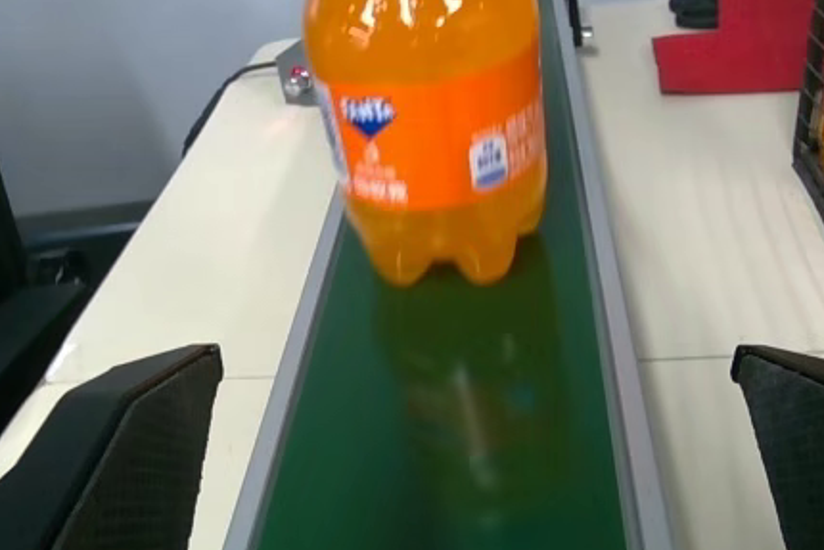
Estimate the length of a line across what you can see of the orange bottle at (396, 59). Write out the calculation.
Physical size: about 6.1 cm
Opposite edges: (315, 73), (538, 37)
Apparent size = sqrt((538 - 315)^2 + (73 - 37)^2) = 226 px
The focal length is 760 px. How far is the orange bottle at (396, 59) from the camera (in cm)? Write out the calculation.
Distance from the camera = focal length * physical size / apparent size = 760 * 6.1 / 226 = 20.5 cm
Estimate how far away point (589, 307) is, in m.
0.203
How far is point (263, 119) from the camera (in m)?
0.552
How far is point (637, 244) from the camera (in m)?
0.345
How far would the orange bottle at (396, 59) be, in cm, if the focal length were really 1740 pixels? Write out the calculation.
Distance from the camera = focal length * physical size / apparent size = 1740 * 6.1 / 226 = 47.0 cm
